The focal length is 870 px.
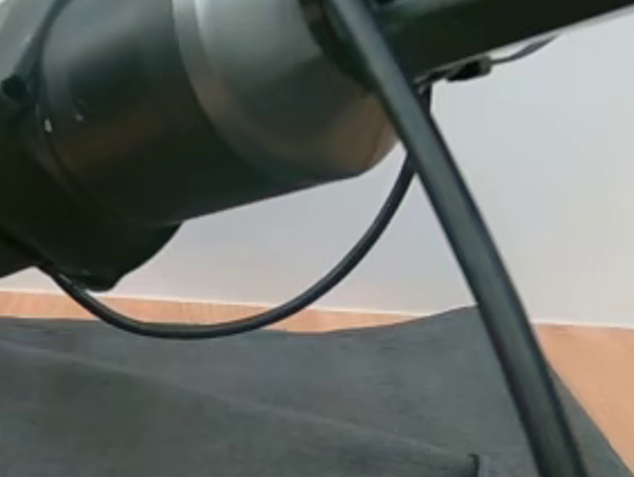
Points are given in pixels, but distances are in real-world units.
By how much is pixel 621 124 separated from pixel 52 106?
343 millimetres

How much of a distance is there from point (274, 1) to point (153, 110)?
3.5 centimetres

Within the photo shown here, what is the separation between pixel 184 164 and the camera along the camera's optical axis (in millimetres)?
191

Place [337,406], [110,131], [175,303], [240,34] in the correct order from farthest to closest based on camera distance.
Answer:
[175,303] → [337,406] → [110,131] → [240,34]

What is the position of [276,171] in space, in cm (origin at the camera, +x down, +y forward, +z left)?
(-1.4, 18.7, 0.9)

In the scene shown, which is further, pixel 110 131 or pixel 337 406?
pixel 337 406

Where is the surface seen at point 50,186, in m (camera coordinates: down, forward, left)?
(-0.013, 0.212, 0.066)

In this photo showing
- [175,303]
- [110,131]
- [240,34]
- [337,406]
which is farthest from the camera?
[175,303]

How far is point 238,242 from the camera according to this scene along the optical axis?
47.8 centimetres

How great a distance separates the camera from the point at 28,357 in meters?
0.407

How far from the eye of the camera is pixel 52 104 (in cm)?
20.1

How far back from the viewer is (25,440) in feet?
1.141

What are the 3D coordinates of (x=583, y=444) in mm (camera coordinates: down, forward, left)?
(93, 399, -118)

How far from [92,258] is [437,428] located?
0.720 feet

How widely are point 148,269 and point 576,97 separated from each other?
237 mm

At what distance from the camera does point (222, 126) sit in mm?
179

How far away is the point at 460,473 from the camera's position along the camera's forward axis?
0.366 metres

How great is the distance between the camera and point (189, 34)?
173mm

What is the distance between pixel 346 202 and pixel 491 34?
330 mm

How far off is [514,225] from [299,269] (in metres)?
0.117

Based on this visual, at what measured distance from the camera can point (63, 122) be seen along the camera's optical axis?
7.88 inches

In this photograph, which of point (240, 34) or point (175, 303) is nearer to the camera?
point (240, 34)
